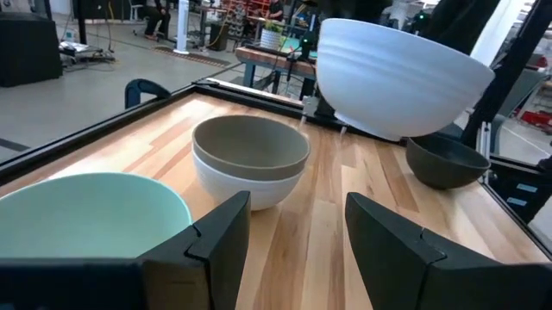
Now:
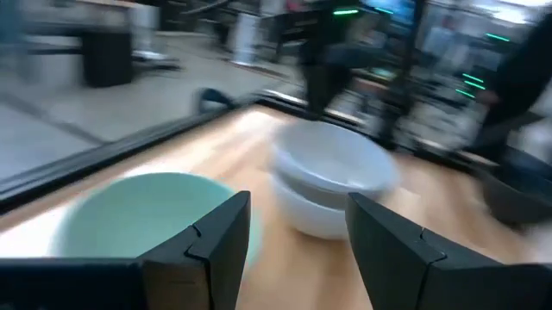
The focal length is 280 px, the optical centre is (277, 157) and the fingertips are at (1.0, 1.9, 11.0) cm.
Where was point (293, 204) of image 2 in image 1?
[223, 183]
